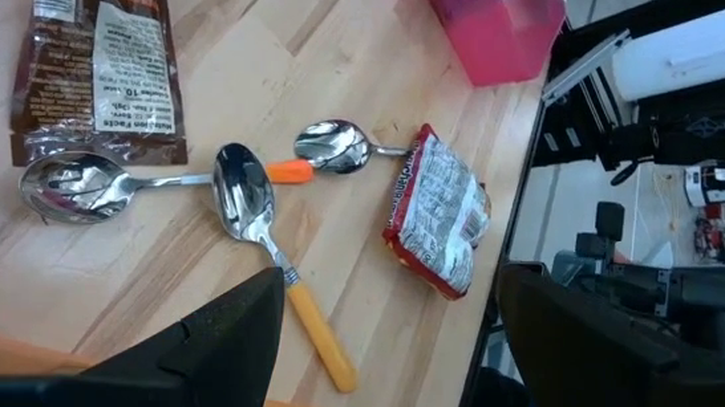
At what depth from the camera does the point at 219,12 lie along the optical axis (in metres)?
0.270

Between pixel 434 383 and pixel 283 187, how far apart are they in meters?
0.230

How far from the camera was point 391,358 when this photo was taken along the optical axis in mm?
347

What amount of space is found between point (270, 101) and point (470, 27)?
0.860 feet

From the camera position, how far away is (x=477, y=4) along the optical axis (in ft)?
1.404

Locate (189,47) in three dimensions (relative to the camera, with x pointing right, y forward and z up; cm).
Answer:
(-10.3, 25.3, 9.3)

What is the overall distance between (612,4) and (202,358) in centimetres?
501.7

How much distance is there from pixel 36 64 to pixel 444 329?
0.359 meters

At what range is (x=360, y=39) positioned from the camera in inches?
14.32

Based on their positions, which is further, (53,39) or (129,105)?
(129,105)

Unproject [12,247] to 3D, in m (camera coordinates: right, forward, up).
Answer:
(-0.153, 0.183, -0.019)

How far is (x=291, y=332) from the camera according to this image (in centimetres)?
28.2

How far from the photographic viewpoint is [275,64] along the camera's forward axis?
0.297m

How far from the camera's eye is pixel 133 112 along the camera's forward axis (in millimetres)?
221

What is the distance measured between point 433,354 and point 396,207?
146 mm

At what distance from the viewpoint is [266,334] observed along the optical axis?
0.089 m

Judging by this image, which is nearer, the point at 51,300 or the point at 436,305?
the point at 51,300

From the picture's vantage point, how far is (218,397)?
0.067 m

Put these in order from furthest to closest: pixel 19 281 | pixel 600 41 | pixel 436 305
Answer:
pixel 600 41 → pixel 436 305 → pixel 19 281

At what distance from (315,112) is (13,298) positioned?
0.211 metres

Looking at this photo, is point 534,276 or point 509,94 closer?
point 534,276

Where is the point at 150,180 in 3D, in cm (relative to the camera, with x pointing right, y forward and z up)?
(-11.3, 22.7, 1.2)

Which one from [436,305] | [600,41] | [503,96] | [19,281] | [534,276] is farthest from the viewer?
[600,41]
